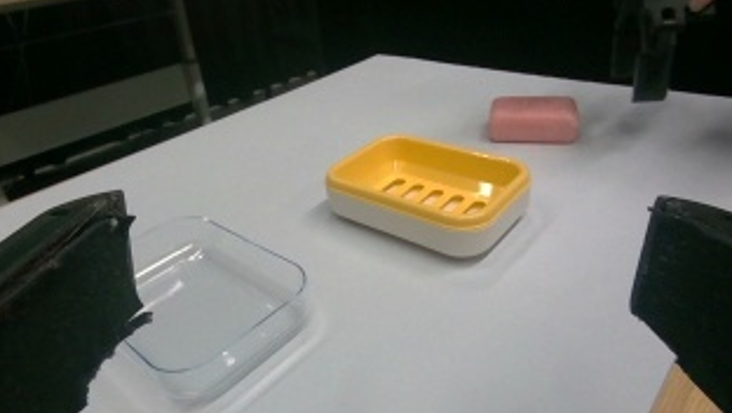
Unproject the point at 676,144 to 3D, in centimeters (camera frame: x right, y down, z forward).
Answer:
(26.7, -5.4, 45.1)

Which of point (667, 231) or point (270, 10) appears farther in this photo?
point (270, 10)

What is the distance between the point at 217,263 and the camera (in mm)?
347

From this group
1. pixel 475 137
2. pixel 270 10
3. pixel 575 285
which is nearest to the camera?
pixel 575 285

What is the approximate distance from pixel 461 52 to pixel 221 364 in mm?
933

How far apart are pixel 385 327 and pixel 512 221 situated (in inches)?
4.73

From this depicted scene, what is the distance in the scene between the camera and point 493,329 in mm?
281

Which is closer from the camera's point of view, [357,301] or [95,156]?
[357,301]

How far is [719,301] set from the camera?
76 millimetres

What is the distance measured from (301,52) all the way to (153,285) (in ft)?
8.049

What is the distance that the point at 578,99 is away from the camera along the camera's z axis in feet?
1.831

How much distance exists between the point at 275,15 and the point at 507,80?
2082 mm

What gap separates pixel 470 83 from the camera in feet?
2.086

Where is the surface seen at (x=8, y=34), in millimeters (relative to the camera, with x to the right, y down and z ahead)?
(-1328, -641, 1787)

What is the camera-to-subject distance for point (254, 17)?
2399mm

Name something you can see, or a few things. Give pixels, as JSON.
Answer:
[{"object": "clear tray", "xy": [212, 301]}, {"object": "dish", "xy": [430, 193]}]

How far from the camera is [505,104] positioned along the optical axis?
0.479 m

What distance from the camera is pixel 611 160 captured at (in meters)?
0.435
